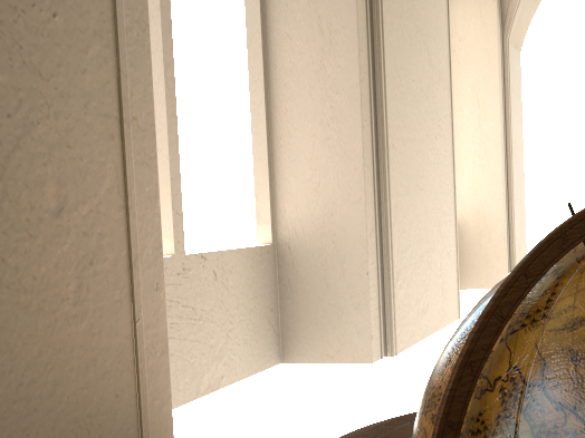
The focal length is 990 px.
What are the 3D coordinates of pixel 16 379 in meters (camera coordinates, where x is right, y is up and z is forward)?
(-1.13, -0.66, 4.11)

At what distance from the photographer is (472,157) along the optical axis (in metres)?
16.6

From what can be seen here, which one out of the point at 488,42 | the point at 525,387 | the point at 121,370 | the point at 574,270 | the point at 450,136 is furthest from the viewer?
the point at 488,42

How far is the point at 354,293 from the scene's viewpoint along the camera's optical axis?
9.12 metres

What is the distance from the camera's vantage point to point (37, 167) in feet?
14.2

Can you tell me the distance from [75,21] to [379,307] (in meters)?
5.30

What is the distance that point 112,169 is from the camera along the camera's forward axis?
488cm

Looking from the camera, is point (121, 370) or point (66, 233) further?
point (121, 370)

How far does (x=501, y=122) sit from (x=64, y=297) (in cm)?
1301

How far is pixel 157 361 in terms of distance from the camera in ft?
17.6

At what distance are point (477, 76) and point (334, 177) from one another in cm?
809

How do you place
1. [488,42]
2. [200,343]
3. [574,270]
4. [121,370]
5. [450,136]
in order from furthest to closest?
[488,42] → [450,136] → [200,343] → [121,370] → [574,270]

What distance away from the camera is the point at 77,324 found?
453 centimetres

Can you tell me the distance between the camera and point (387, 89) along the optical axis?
959cm

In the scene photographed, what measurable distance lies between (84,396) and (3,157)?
3.81ft

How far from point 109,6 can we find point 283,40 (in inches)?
177

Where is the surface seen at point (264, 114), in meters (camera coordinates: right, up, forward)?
(-0.26, 0.97, 9.32)

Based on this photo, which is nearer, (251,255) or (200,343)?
(200,343)

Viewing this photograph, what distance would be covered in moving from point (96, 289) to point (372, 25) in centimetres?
548

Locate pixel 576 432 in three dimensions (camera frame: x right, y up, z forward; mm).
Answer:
(369, -278, 1252)

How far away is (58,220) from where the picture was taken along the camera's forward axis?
14.6 feet

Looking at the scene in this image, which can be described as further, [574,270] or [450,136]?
[450,136]

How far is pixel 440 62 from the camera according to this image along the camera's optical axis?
1181 centimetres
